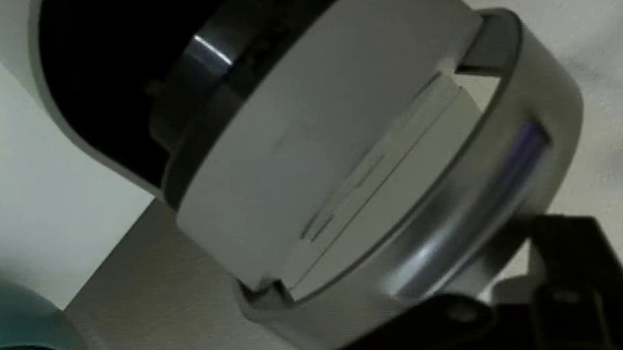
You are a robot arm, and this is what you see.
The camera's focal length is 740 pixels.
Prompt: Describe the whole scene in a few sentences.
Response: A close, tilted view shows a grey and silver appliance-like object with a dark, open recess at the upper left and a shiny curved metallic band at the right. Black gripper parts reach in at the lower right. Pale surfaces lie behind, and part of a rounded teal object shows in the lower left corner.

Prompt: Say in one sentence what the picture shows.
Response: The picture shows a close-up of a grey and silver machine-like object with a dark recess and a shiny curved band, with black gripper parts at the lower right.

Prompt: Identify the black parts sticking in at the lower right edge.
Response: They look like parts of the gripper that the camera is mounted on.

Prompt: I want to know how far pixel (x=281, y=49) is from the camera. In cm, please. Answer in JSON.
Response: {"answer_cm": 17.6}

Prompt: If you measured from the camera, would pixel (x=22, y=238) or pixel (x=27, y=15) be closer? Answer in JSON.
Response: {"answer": "pixel (x=27, y=15)"}

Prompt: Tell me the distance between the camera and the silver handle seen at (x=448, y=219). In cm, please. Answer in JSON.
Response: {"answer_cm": 16.8}

